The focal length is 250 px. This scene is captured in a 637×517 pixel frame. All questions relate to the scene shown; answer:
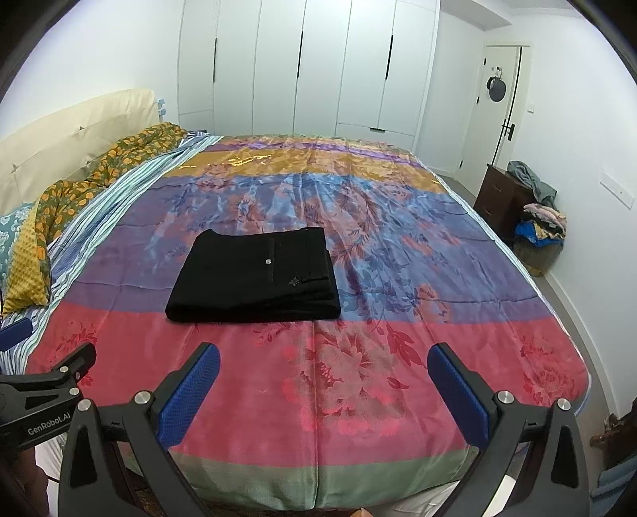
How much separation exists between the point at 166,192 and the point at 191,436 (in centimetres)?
79.6

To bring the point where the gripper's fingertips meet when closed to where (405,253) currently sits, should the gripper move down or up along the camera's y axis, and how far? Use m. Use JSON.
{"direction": "up", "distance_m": 0.086}

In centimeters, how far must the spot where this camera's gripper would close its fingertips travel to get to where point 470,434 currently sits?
8.8

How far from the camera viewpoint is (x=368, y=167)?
101.3 centimetres

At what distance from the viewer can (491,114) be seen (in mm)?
1791

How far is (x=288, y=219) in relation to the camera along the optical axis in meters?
0.630

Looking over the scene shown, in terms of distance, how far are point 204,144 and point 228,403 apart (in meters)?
1.422

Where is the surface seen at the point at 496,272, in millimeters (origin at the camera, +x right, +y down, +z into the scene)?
(470, -3, 540)

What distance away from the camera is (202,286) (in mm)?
404

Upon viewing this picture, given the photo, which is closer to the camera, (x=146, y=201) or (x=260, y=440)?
(x=260, y=440)

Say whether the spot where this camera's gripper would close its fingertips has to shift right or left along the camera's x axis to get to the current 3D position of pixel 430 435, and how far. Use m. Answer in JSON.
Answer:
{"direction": "right", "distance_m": 0.144}

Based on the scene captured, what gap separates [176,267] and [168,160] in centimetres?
81.9

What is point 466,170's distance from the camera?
2477 millimetres

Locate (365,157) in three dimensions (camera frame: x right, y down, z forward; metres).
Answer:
(0.224, -0.593, 1.141)

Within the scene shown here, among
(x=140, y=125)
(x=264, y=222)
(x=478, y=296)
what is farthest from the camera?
(x=140, y=125)

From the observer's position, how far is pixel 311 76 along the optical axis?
63.39 inches

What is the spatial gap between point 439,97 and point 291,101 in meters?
1.609

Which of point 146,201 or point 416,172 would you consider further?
point 416,172

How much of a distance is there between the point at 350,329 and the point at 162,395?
355 mm

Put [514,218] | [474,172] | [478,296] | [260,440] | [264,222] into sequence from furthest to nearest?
[474,172] → [514,218] → [264,222] → [478,296] → [260,440]

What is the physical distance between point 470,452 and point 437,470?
0.055m

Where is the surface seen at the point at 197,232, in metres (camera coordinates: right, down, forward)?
(-0.318, -0.105, 0.566)

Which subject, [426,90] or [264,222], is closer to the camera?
[264,222]

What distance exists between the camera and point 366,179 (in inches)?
35.08

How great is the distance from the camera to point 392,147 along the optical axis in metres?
1.457

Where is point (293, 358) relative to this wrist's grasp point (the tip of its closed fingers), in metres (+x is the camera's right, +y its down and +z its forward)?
(-0.044, 0.090, 0.221)

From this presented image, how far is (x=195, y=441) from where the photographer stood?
0.226m
